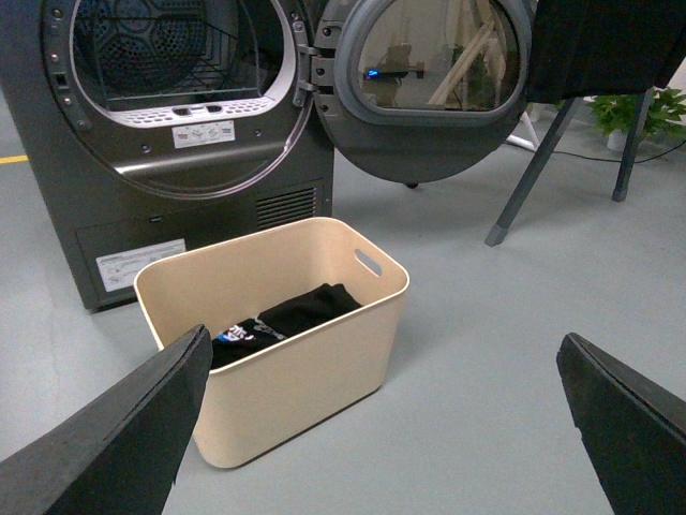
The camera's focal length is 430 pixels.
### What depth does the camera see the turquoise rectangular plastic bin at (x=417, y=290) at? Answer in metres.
This image doesn't seem to have a turquoise rectangular plastic bin in it.

